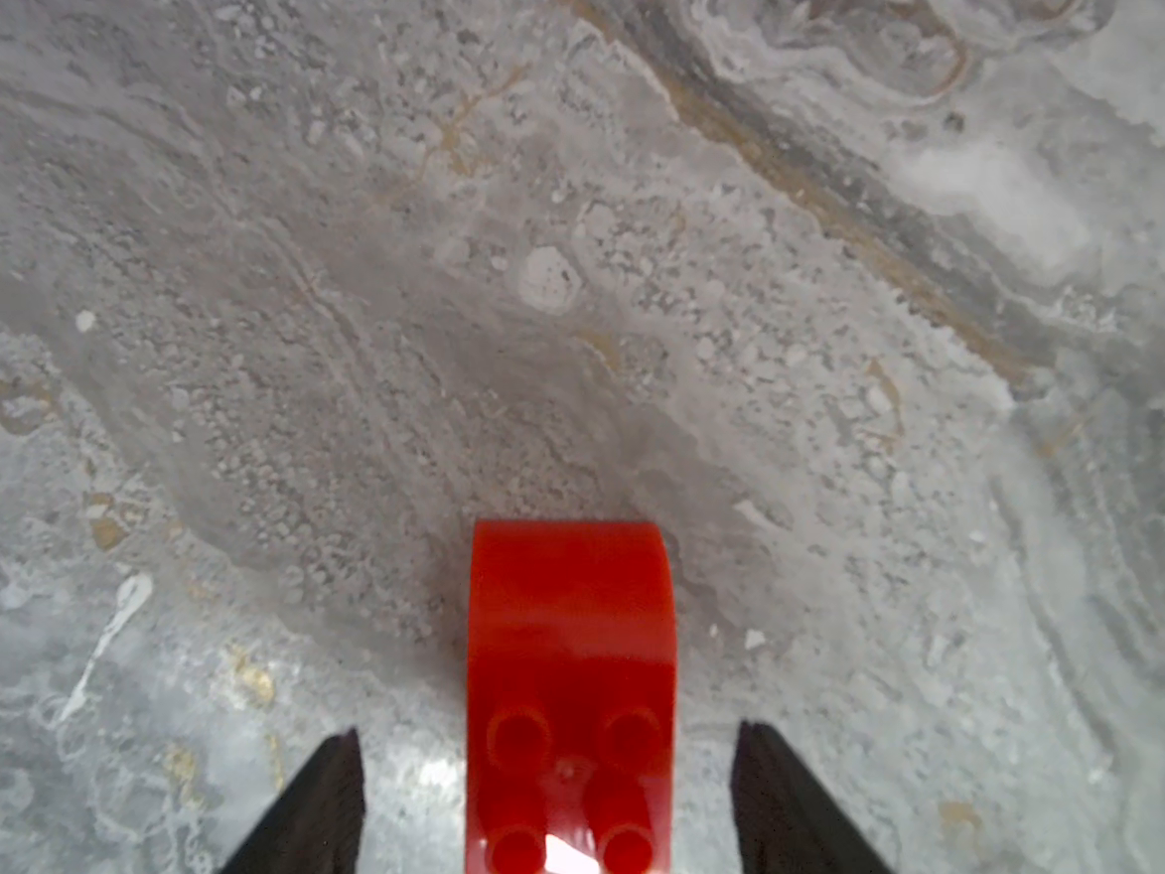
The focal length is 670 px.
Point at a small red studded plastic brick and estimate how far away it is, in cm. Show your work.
Location: (569, 616)
Edge pixels: (468, 703), (674, 706)
Size in the image = sqrt((674 - 468)**2 + (706 - 703)**2) = 206 px
True size ~ 2.9 cm
Depth = focal length * true size / size in the image = 670 * 2.9 / 206 = 9.4 cm
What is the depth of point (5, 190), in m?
0.106
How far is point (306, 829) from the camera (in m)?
0.074
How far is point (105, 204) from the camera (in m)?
0.107
